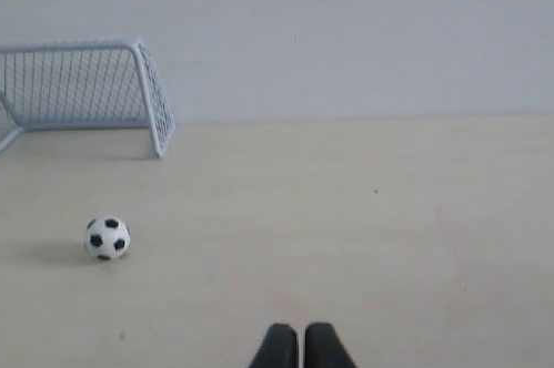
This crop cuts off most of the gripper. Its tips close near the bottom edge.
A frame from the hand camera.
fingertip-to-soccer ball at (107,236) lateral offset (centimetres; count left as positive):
15.5
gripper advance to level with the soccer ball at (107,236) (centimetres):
30.4
